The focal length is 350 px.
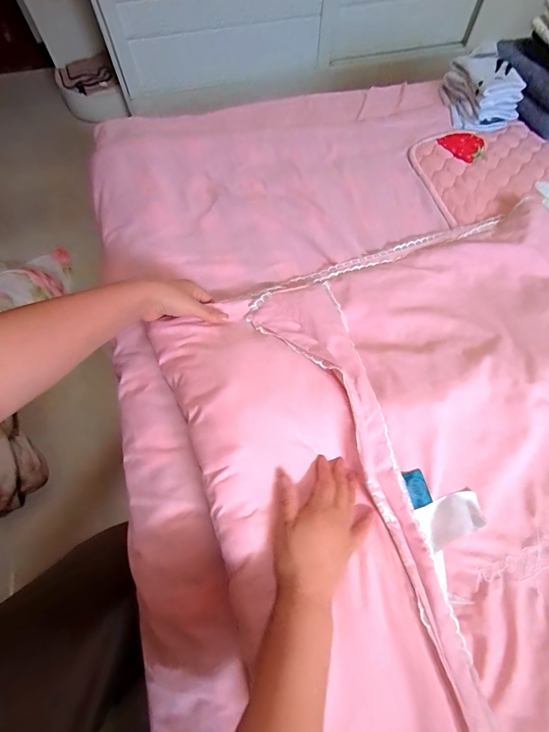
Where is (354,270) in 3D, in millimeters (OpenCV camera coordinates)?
(137, -163, 593)

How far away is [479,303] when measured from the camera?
1.855ft

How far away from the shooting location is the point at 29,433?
1.033 m

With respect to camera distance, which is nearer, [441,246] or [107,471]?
[441,246]

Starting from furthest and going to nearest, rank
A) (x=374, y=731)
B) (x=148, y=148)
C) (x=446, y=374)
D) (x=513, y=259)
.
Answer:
1. (x=148, y=148)
2. (x=513, y=259)
3. (x=446, y=374)
4. (x=374, y=731)

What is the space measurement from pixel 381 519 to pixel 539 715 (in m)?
0.225

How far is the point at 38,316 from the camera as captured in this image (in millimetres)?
344

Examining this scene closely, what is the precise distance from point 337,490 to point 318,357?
172 millimetres

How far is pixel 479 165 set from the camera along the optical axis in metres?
0.710

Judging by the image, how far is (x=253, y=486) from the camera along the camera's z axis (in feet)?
1.244

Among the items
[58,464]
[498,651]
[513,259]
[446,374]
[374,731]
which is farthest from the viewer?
[58,464]

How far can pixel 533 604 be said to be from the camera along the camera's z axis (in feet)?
1.283

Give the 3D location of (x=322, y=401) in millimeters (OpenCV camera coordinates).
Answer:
(61, 45, 438)

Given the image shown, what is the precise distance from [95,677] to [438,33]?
2.233 meters

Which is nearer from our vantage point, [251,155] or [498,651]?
[498,651]

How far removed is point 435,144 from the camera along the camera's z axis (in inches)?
28.49

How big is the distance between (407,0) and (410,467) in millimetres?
1818

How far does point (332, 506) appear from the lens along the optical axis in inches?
14.74

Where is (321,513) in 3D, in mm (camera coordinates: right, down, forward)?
(49, 155, 365)

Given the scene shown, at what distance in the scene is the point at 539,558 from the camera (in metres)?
0.412

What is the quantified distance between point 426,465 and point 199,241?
1.636 ft

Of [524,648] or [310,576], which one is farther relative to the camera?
[524,648]

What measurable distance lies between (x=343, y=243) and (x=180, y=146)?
1.288 ft
